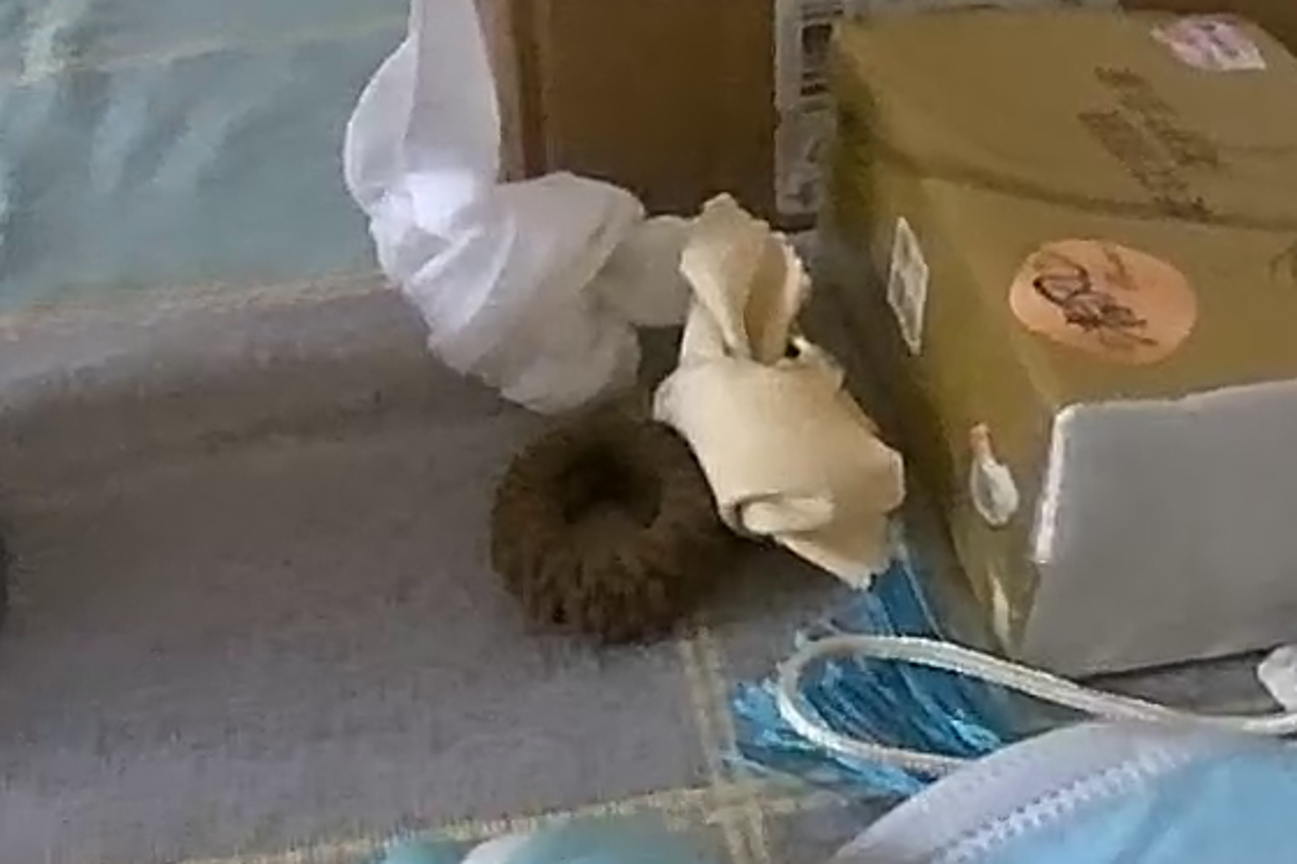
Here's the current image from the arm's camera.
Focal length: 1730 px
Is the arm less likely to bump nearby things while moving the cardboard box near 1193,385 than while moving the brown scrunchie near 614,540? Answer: no
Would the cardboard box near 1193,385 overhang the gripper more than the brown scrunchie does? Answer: yes
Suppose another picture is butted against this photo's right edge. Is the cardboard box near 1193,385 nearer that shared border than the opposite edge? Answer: yes
